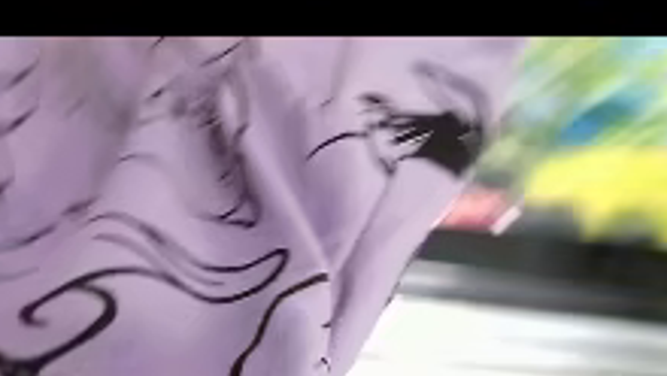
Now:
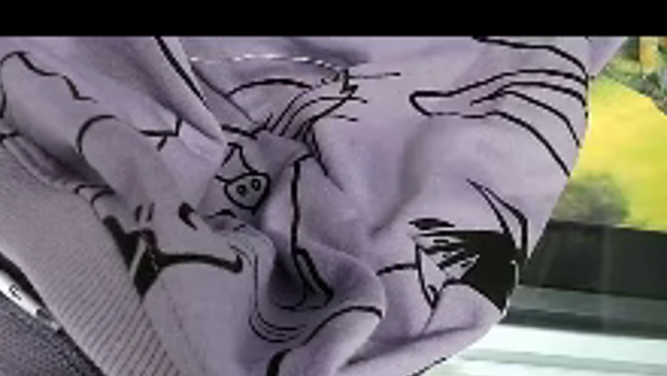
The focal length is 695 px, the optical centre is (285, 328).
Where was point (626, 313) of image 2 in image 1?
[525, 283]
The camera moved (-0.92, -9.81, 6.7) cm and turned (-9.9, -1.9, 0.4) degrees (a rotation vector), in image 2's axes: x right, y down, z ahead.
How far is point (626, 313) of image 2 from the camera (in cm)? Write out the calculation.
Same point in image 1: (525, 283)
Lens distortion: small
With the camera's turn undone = (525, 283) rotated by (9.9, 1.9, -0.4) degrees = (557, 157)
Shift in y = 157 − 313 = -156 px
Pixels from centre = 157 − 328 = -171 px
Depth = (focal length × move down − pixels from centre × move ahead) ÷ shift = (695 × (-9.81) − (-171) × 6.7) ÷ (-156) = (-6817.95 − (-1145.7)) ÷ (-156) = -5672.25 ÷ (-156) = 36.4 cm
